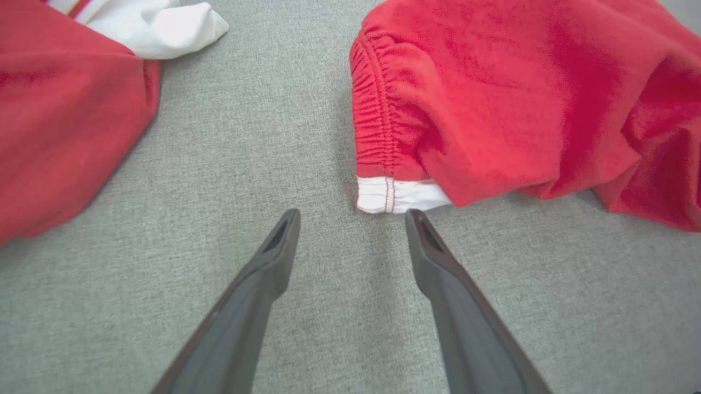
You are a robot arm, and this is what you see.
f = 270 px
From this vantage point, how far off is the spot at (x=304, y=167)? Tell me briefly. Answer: Seen from the camera, the spot at (x=304, y=167) lies at a depth of 5.4 in.
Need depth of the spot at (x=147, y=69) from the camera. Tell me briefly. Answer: From where the picture was taken, the spot at (x=147, y=69) is about 5.7 in away.
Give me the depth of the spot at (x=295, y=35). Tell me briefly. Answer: The depth of the spot at (x=295, y=35) is 7.2 in.
